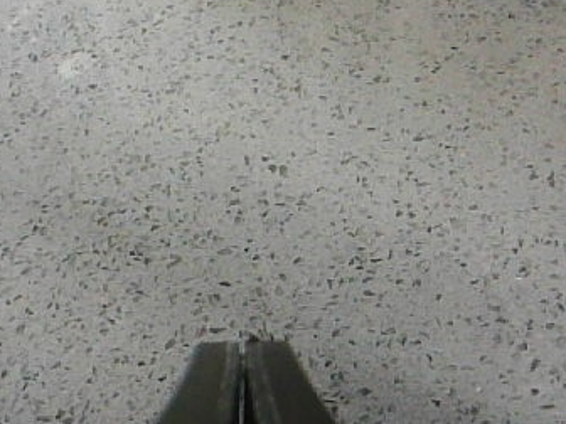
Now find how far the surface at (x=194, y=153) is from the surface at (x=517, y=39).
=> 12.0 cm
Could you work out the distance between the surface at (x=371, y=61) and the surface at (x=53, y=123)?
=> 11.0 cm
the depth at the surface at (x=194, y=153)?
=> 26.5 cm
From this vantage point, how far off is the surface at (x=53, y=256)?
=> 24.3 cm
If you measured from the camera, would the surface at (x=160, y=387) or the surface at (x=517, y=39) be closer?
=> the surface at (x=160, y=387)
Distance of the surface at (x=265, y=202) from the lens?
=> 25.4 cm
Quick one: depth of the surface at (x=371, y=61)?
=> 28.6 cm
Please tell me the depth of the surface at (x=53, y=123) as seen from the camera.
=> 27.2 cm
